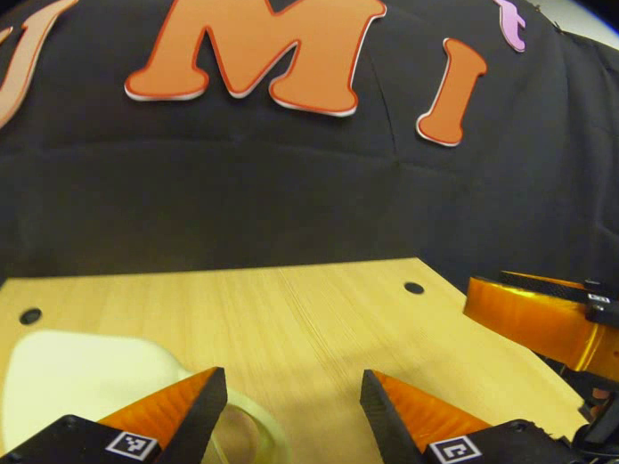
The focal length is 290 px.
Q1. camera-to-spot at 278,180 minus camera-to-spot at 415,402, in centimeters? Use a full sentence.
A1. Relative to the spot at 415,402, the spot at 278,180 is further back by 32.7cm.

Q2. Give me the range from the camera to the spot at 247,99. Measure in centimeters. Use a full sentence.
A2. Seen from the camera, the spot at 247,99 lies at a depth of 34.0cm.

Q3. For this photo, is the spot at 265,80 or the spot at 185,431 closer to the camera? Use a full sentence.
A3. Looking at the spot at 265,80 and the spot at 185,431, what sits nearer the lens is the spot at 185,431.

Q4. Distance of the spot at 247,190 from camera < 21cm? (Y/N)
A4. N

Q5. At what distance from the camera does the spot at 303,131 appear, in centimeters? Use a full sentence.
A5. The camera sees the spot at 303,131 at a depth of 39.0cm.

